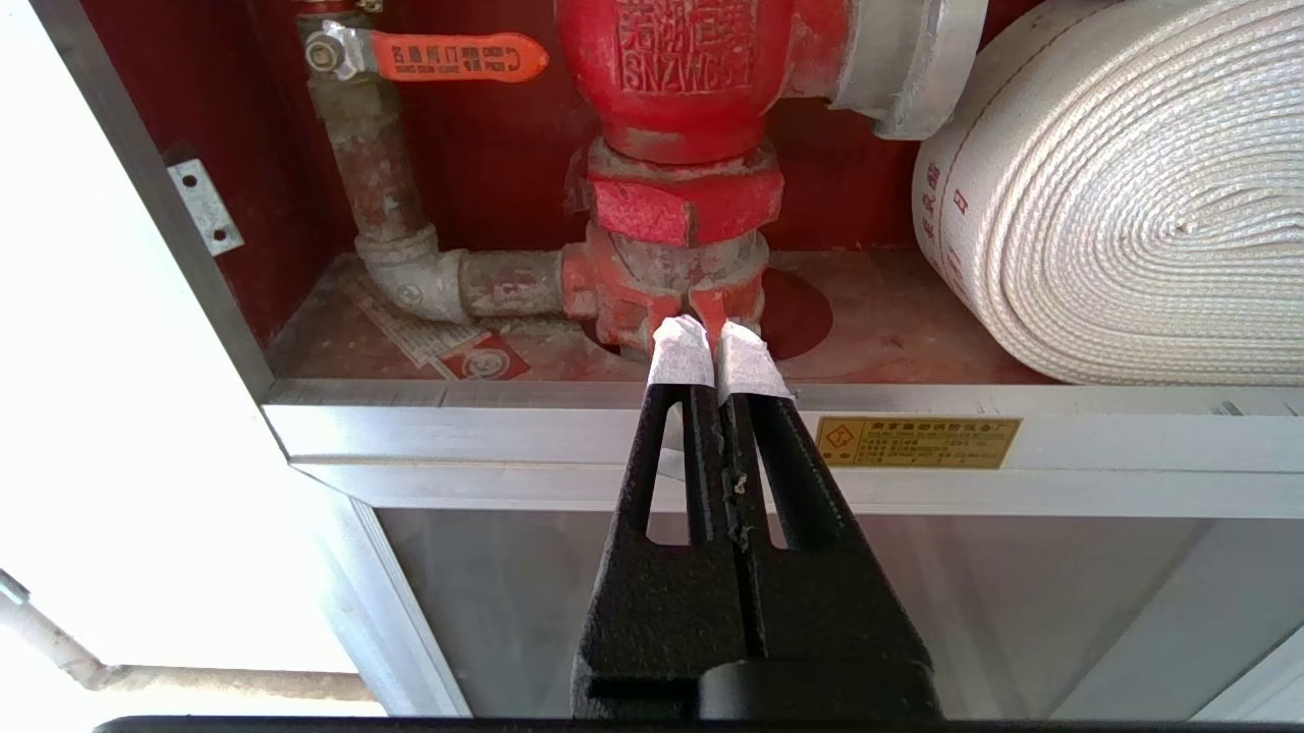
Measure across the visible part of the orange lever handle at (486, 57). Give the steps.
Physical span: about 7.1 cm
Edge pixels: (375, 57), (549, 58)
Span in the image = sqrt((549 - 375)^2 + (58 - 57)^2) = 174 px
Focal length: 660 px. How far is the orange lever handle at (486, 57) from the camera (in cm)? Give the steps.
Distance = focal length * physical span / span in the image = 660 * 7.1 / 174 = 26.9 cm
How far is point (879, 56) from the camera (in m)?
0.256
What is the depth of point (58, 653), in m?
0.941
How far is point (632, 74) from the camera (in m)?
0.253
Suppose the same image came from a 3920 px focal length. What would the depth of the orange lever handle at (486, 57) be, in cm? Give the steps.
Distance = focal length * physical span / span in the image = 3920 * 7.1 / 174 = 160.0 cm
